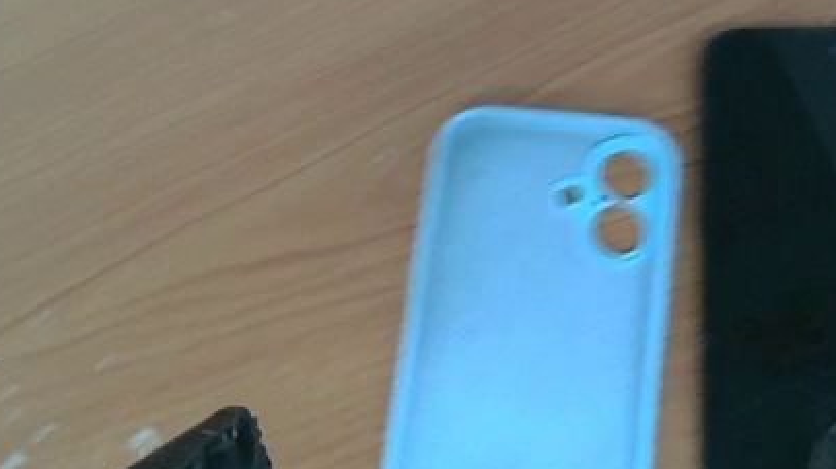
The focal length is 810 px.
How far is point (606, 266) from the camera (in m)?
0.25
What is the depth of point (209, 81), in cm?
28.1
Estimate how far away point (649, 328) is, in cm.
24.5
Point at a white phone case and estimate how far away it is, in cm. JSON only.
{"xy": [519, 441], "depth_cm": 24.1}
